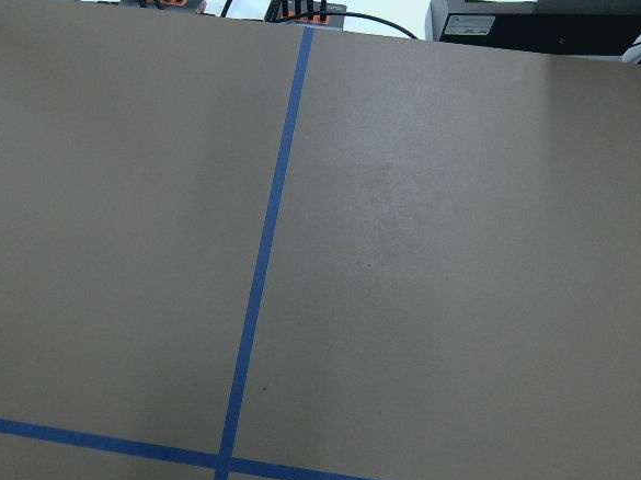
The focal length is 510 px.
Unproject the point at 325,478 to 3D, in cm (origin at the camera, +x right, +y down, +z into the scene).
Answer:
(0.4, 17.7, 37.7)

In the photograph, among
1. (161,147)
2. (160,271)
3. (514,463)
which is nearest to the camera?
(514,463)

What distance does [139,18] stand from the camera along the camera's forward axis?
498 millimetres

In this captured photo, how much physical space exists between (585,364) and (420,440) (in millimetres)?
145

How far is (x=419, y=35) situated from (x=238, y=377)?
45.9cm

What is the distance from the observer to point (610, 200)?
1.463 ft

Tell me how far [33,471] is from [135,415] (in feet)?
0.273

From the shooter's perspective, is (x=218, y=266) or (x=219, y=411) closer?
(x=219, y=411)

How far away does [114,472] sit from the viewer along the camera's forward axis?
14.81 inches

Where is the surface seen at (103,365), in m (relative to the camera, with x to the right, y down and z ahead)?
(-0.172, 0.100, 0.399)

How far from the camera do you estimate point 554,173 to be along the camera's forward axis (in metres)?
0.453

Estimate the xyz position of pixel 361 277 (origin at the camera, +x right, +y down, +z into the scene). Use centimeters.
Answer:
(3.4, 3.2, 42.3)

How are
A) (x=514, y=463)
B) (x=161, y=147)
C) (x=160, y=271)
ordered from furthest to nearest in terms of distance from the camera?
(x=161, y=147), (x=160, y=271), (x=514, y=463)

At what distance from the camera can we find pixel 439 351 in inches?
15.98

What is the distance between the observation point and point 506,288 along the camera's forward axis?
16.60 inches

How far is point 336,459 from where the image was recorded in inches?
14.99

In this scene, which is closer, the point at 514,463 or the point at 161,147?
the point at 514,463

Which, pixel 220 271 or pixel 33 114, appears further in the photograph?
pixel 33 114

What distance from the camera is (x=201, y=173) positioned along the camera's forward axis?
1.475ft

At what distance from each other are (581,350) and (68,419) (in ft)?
1.331

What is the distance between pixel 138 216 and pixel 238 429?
7.76 inches

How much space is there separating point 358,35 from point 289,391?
1.114 ft

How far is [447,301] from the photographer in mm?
418
